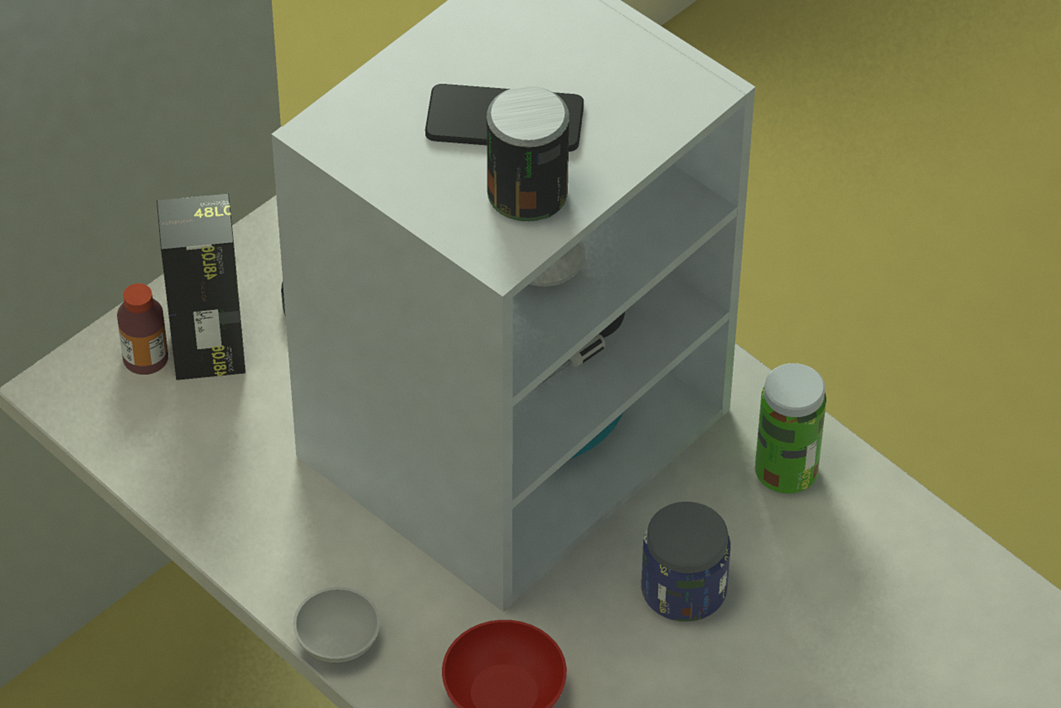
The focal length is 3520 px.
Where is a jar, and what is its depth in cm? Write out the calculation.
Position in the image: (790, 429)
Endpoints: (759, 425), (822, 431)
Size in pixels = sqrt((822 - 759)**2 + (431 - 425)**2) = 63 px
Physical size ~ 6.4 cm
Depth = focal length * physical size / size in pixels = 3520 * 6.4 / 63 = 357.6 cm
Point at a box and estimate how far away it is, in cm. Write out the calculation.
Position in the image: (201, 286)
Endpoints: (165, 290), (237, 283)
Size in pixels = sqrt((237 - 165)**2 + (290 - 283)**2) = 72 px
Physical size ~ 7.4 cm
Depth = focal length * physical size / size in pixels = 3520 * 7.4 / 72 = 361.8 cm
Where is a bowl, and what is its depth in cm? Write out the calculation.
Position in the image: (504, 666)
Endpoints: (443, 663), (565, 663)
Size in pixels = 565 - 443 = 122 px
Physical size ~ 12.1 cm
Depth = focal length * physical size / size in pixels = 3520 * 12.1 / 122 = 349.1 cm
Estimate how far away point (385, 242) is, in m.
3.25
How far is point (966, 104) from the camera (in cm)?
525.2
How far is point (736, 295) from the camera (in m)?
3.56
